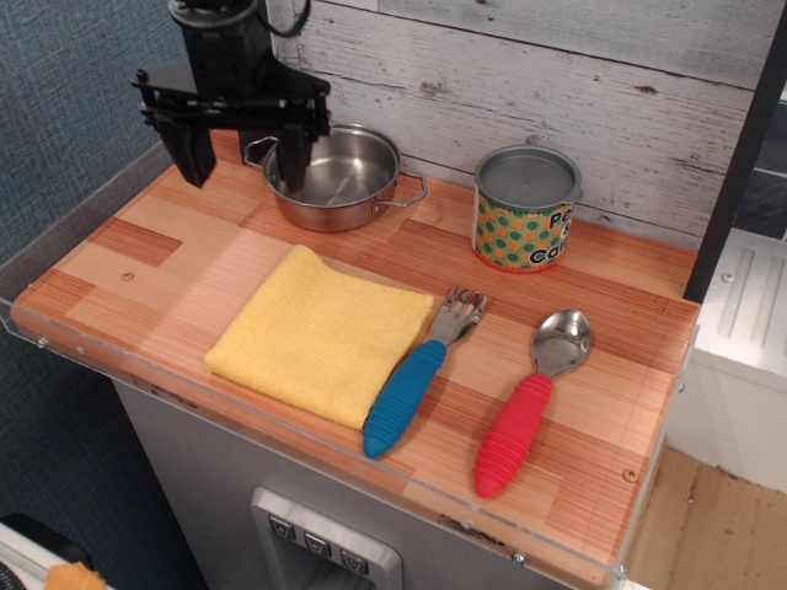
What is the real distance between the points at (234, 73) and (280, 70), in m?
0.032
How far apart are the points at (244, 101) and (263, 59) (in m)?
0.029
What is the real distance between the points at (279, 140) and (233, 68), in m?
0.045
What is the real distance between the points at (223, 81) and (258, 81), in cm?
2.1
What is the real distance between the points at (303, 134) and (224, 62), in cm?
5.3
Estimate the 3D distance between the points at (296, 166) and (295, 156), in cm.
0.7
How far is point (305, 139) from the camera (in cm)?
39.2
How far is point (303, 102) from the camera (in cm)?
39.0
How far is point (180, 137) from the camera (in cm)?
39.8
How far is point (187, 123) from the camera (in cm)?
39.6
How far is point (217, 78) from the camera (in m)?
0.368
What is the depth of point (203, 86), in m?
0.373
